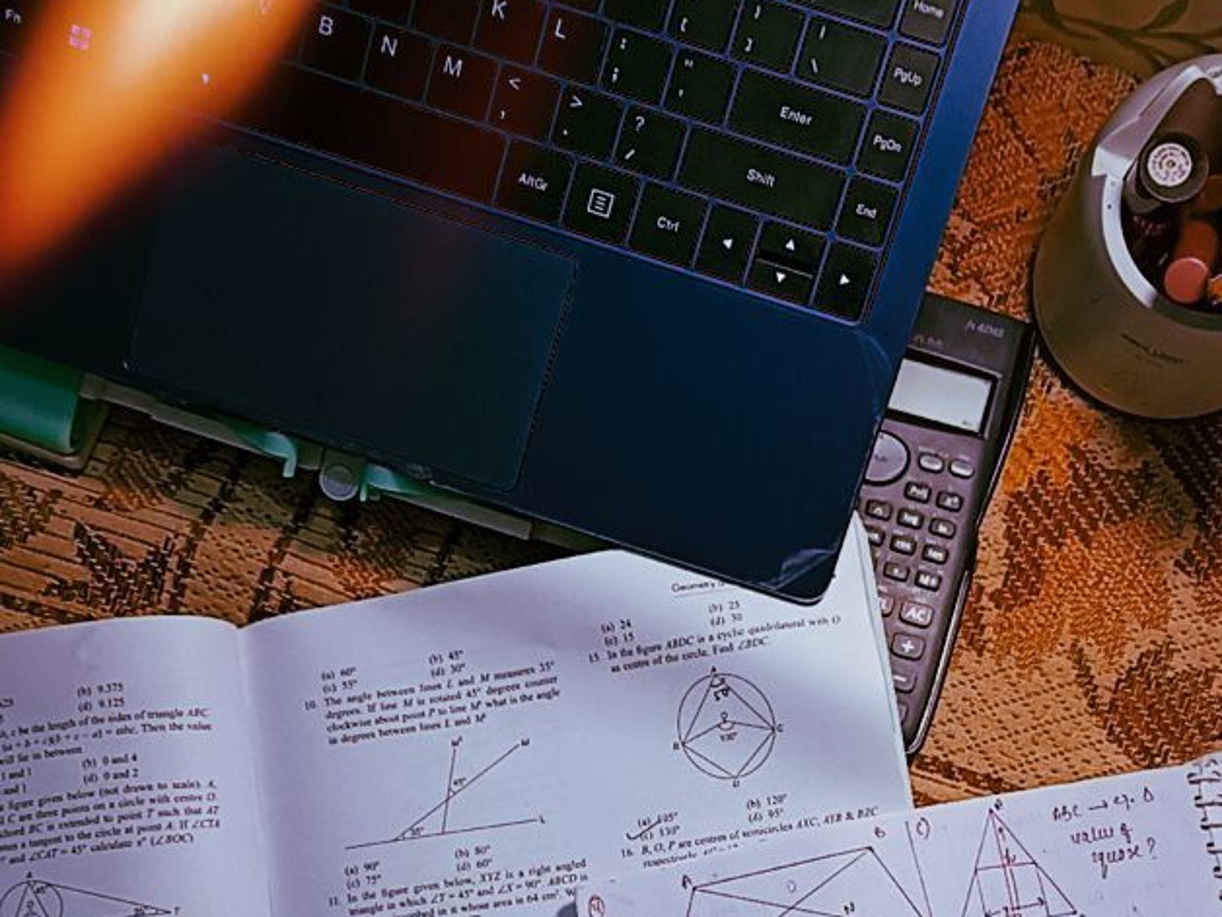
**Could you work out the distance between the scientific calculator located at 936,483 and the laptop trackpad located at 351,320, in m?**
Approx. 0.153 meters

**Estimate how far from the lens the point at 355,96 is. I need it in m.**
Approx. 0.587 meters

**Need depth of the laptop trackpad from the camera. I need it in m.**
Approx. 0.598 meters

